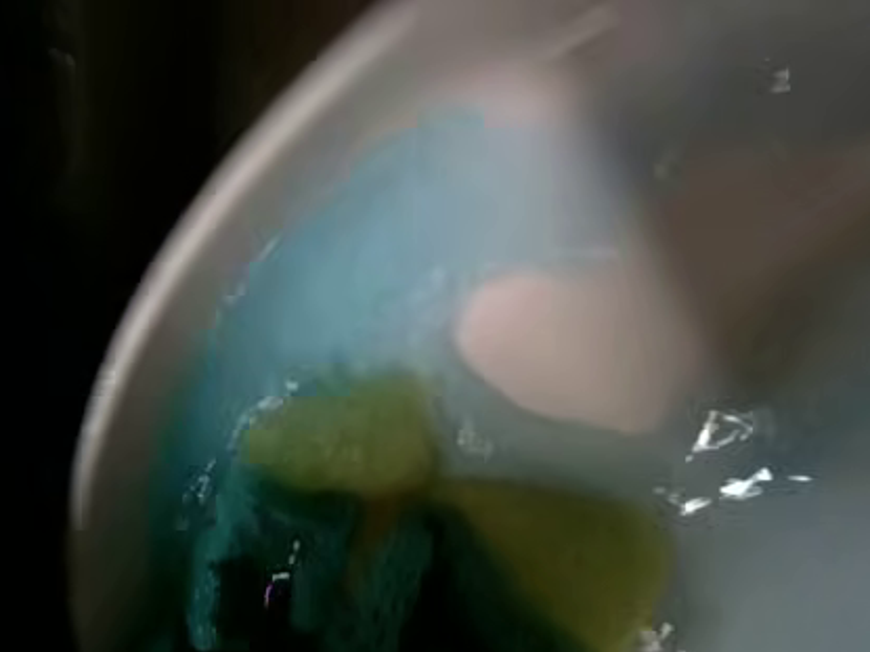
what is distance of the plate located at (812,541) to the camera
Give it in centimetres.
Roughly 11cm.

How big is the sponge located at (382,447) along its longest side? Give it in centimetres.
Roughly 3cm.

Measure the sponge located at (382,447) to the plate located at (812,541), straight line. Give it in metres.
Roughly 0.07m.

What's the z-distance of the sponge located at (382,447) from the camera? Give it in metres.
Roughly 0.10m.

